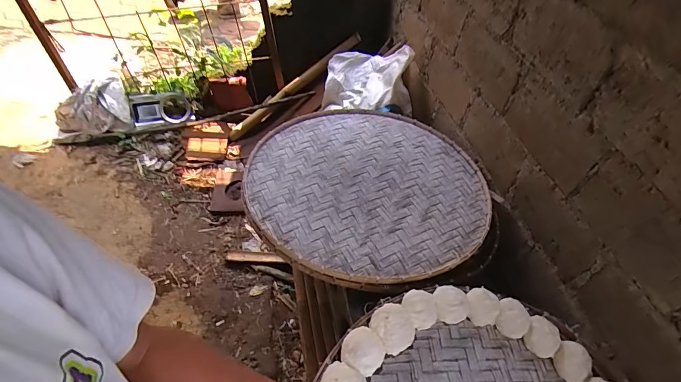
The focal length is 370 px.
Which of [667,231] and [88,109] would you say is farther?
[88,109]

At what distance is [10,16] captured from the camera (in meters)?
2.05

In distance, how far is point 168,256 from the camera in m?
1.50

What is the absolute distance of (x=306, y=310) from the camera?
43.40 inches

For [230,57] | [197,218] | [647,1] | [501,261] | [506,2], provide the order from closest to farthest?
[647,1] < [506,2] < [501,261] < [197,218] < [230,57]

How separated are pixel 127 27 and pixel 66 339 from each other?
1.89 meters

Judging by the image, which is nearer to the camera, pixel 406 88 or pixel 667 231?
pixel 667 231

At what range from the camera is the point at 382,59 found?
5.167 feet

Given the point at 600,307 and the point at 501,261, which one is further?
the point at 501,261

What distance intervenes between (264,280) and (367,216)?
69.9 centimetres

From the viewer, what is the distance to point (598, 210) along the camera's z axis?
0.83 metres

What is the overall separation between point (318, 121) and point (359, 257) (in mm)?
560

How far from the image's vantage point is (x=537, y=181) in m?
0.99

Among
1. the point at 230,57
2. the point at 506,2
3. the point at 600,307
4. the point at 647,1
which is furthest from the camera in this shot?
the point at 230,57

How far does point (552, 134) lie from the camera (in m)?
0.92

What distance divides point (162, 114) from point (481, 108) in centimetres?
145.7

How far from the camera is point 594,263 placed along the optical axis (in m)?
0.86

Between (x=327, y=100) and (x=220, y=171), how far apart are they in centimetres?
61.1

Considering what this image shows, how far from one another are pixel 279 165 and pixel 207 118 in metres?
0.94

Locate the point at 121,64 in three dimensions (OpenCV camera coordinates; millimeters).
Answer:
(-1008, -585, 1706)

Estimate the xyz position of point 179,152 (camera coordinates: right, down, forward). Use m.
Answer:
(-0.770, -0.186, 1.770)

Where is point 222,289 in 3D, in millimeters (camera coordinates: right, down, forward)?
(-460, 384, 1438)

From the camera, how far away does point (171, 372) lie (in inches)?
14.49
